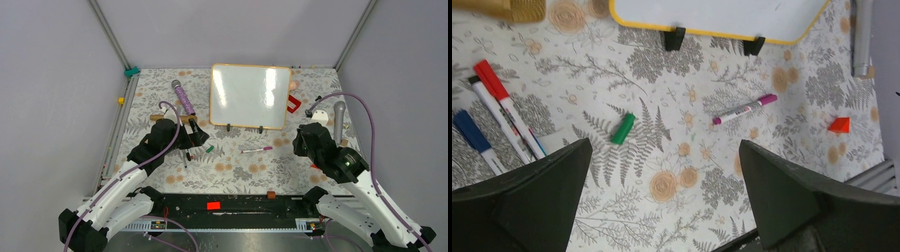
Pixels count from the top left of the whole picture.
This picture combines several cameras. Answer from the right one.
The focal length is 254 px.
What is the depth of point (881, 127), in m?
0.660
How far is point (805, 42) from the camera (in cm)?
50.4
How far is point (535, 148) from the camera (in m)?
0.253
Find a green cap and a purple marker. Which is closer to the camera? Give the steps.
Green cap: at (623, 128), depth ≈ 30.1 cm
Purple marker: at (744, 109), depth ≈ 40.0 cm
Compare the depths: 30.1 < 40.0
Closer to the camera: green cap
